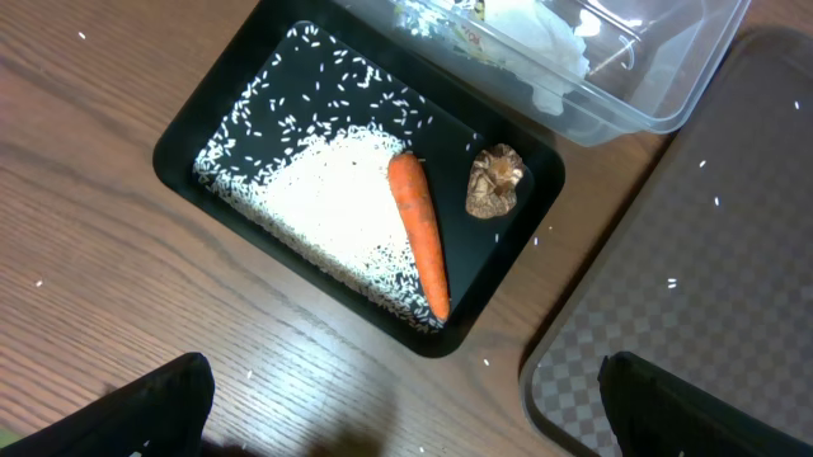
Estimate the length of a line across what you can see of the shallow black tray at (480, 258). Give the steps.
Real size ≈ 27.8 cm
Edges: (212, 67), (510, 266)
Size in the image = √((510 - 212)² + (266 - 67)²) = 358 px
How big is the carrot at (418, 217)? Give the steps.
Real size ≈ 13.1 cm
Edges: (398, 155), (449, 311)
Size in the image = √((449 - 398)² + (311 - 155)²) = 164 px
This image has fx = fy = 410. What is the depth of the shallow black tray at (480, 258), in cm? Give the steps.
Distance = focal length · real size / size in the image = 410 · 27.8 / 358 = 31.8 cm
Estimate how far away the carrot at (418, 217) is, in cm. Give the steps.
Distance = focal length · real size / size in the image = 410 · 13.1 / 164 = 32.8 cm
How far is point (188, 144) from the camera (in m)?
0.33
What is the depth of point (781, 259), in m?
0.35
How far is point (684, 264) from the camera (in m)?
0.35
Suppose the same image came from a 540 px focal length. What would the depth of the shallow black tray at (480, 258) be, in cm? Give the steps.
Distance = focal length · real size / size in the image = 540 · 27.8 / 358 = 41.9 cm
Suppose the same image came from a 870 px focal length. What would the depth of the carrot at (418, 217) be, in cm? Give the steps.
Distance = focal length · real size / size in the image = 870 · 13.1 / 164 = 69.5 cm
